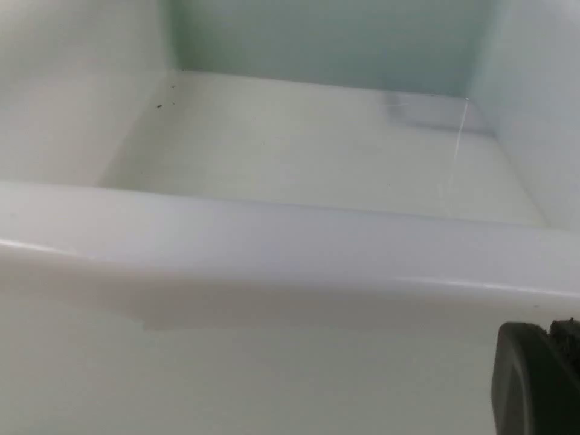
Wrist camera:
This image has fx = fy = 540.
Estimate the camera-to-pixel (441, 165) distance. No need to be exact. 462 mm
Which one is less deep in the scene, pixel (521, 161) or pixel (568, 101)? pixel (568, 101)
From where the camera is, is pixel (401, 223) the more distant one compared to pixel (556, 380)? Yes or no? yes
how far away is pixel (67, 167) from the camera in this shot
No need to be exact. 364 mm
